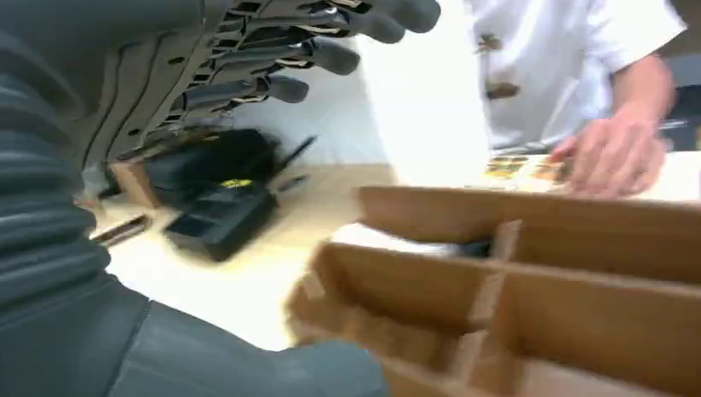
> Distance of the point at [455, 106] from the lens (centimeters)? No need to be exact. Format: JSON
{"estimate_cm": 45}
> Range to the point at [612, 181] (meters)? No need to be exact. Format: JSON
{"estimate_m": 0.38}
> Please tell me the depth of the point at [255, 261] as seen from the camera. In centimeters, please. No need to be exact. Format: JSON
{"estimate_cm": 49}
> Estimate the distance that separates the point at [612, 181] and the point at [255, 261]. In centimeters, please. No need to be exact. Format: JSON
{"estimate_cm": 42}
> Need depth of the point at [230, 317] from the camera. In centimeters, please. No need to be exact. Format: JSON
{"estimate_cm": 40}
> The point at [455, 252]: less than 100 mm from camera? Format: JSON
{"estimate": false}
